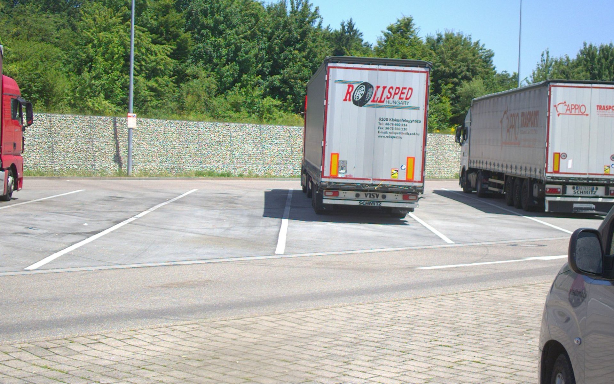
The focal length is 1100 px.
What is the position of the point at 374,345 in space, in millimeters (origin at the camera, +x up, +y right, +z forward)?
(-1229, 545, 8604)

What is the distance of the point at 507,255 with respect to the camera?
63.4ft

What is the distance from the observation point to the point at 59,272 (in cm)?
1558

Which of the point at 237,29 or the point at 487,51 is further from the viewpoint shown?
the point at 487,51

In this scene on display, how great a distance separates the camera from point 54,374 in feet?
23.8

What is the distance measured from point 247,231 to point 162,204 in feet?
24.6

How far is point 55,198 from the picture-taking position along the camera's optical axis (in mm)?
31228

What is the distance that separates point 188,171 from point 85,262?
3400 centimetres

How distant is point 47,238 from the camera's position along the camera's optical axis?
19858 millimetres

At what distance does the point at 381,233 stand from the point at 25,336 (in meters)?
15.3

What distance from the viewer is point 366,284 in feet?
46.0

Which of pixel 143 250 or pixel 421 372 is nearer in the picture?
pixel 421 372

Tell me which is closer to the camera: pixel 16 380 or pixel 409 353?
pixel 16 380

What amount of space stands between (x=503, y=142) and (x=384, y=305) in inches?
1193

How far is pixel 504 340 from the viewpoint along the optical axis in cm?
909

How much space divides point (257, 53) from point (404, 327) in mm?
48962

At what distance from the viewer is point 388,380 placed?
7.35 m

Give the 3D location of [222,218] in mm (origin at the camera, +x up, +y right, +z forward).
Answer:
(-718, -1980, 26274)

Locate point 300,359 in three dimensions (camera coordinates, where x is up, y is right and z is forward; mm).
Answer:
(-1239, -31, 7978)

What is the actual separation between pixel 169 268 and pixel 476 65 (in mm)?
57276

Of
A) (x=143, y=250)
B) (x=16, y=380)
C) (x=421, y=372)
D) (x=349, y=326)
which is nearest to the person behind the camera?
(x=16, y=380)

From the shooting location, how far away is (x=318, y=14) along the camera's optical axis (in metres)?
61.9

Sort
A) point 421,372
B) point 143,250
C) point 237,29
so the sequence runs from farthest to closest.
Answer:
point 237,29, point 143,250, point 421,372
